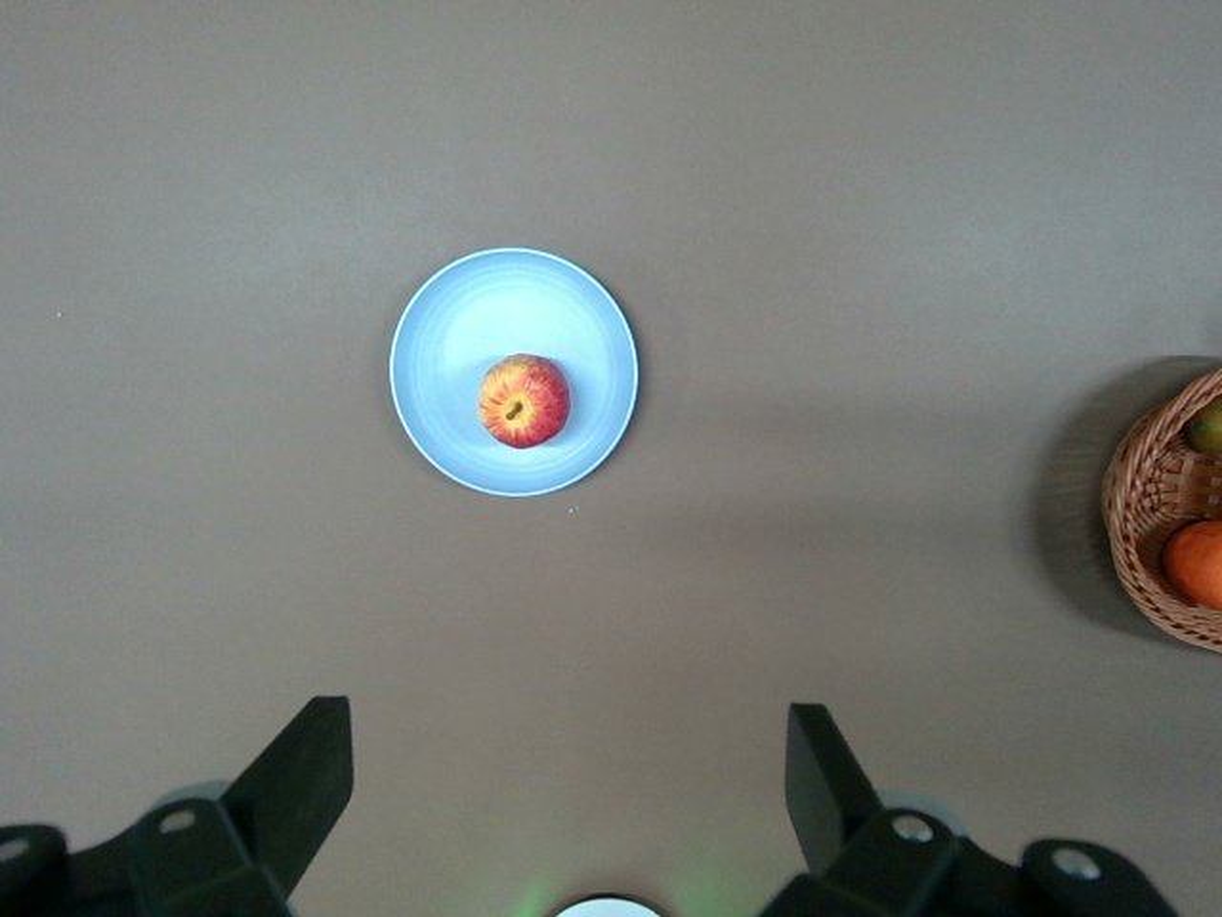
Is the statement that the apple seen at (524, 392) outsizes the blue plate seen at (499, 304) in real life untrue?
(A) no
(B) yes
Answer: (B)
Would the blue plate seen at (499, 304) slide through a gap that the apple only barely fits through?
(A) no
(B) yes
Answer: (A)
